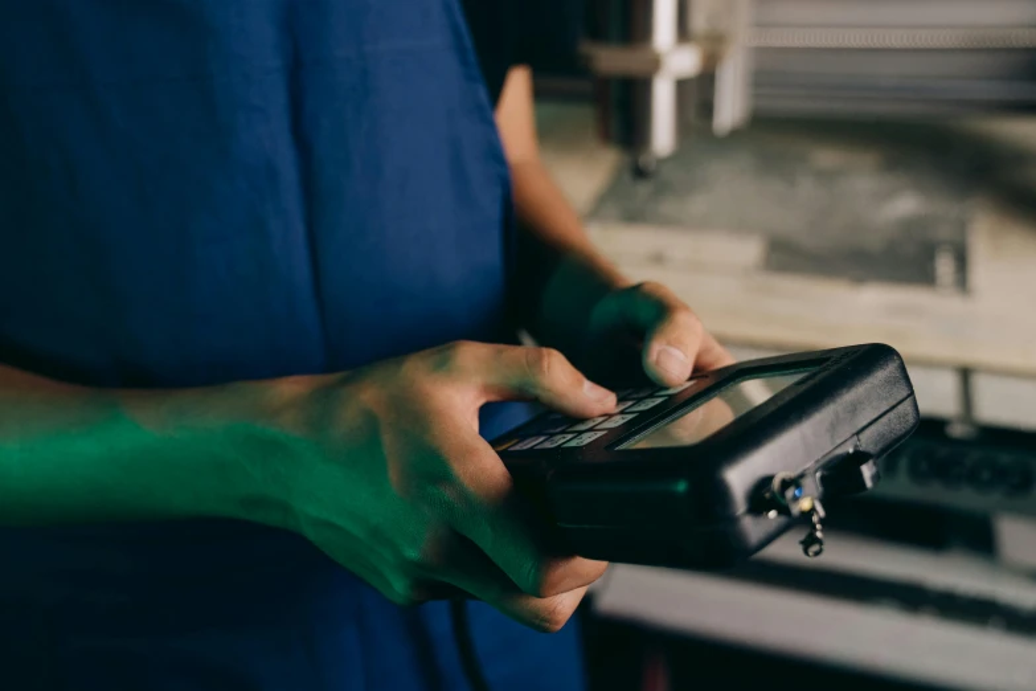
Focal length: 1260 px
Input: Taking depth into account, what's the distance between the metal connector on device near (x=795, y=507) and the device display screen near (x=719, y=411)? Round it.
Output: about 7 centimeters
Input: Where along the depth axis is the spot at (x=17, y=393), counting from the camera? Round it.
Output: about 62 centimeters
Input: Depth reading at the hand holding device near (x=716, y=457)? Round it.
Output: about 47 centimeters
Input: What's the spatial distance between the device keypad near (x=590, y=428) and the hand holding device near (x=716, y=457)? Round it.
Output: about 11 centimeters
Input: For this image, is the device keypad near (x=590, y=428) less than 30 centimeters away from the camera?
Output: no
Input: What's the depth to the spot at (x=185, y=445)? Round it.
Output: about 59 centimeters
Input: Tell me the distance between the camera and the metal connector on device near (x=795, y=507). Round it.
Output: about 47 centimeters
